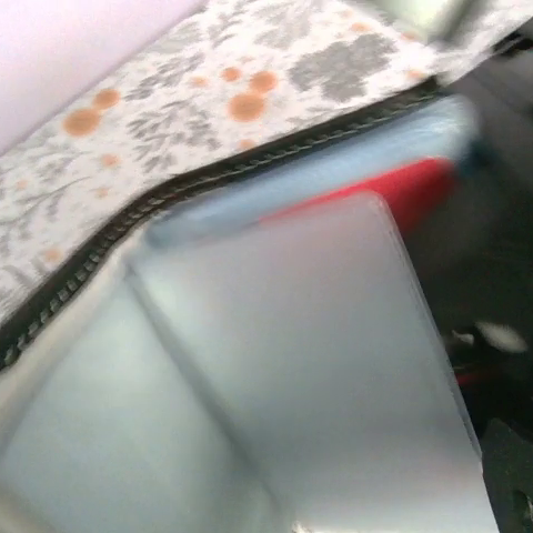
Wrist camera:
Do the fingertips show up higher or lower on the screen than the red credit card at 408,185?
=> lower
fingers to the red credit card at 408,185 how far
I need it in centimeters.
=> 6
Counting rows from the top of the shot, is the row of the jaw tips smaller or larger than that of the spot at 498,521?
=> smaller
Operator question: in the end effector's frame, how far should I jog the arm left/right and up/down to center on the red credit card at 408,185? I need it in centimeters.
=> right 3 / up 5
